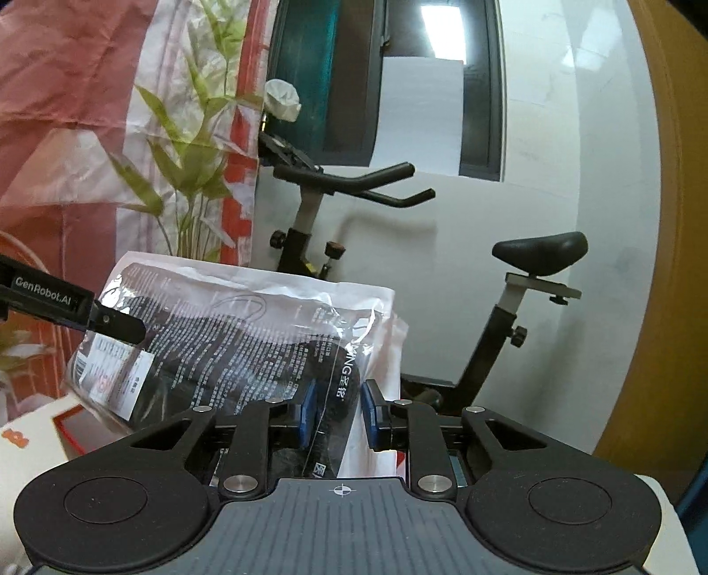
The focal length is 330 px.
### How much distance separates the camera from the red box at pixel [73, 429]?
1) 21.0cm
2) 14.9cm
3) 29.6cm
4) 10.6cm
1

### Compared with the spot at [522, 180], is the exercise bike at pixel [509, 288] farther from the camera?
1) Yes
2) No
2

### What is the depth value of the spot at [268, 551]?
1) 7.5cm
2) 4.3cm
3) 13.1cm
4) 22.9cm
2

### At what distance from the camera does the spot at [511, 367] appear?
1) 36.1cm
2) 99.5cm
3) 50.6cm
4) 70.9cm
2

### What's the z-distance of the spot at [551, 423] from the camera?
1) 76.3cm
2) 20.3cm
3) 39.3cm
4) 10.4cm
1

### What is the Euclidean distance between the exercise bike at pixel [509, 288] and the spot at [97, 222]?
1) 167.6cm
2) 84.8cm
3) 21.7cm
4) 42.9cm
2

